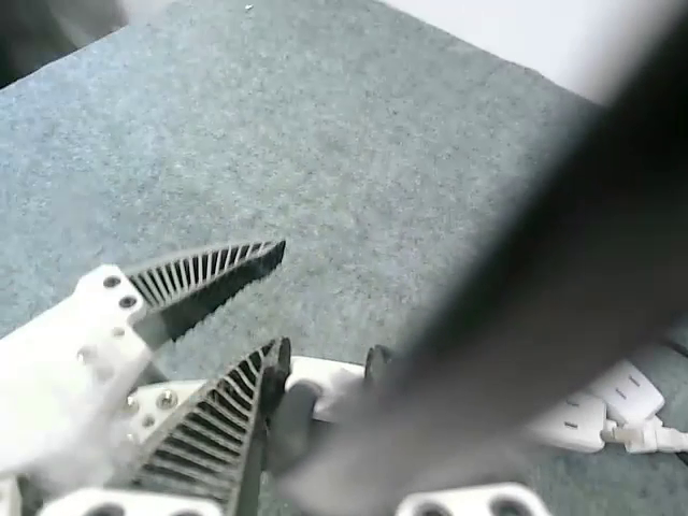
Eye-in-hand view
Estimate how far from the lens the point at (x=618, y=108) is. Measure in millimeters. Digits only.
419

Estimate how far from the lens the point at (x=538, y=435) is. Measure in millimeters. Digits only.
270

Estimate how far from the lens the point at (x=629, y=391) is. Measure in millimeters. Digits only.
274

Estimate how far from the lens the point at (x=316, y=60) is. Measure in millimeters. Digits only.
480

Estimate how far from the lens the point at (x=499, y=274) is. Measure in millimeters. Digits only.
344

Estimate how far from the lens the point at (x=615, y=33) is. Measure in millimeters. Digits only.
382

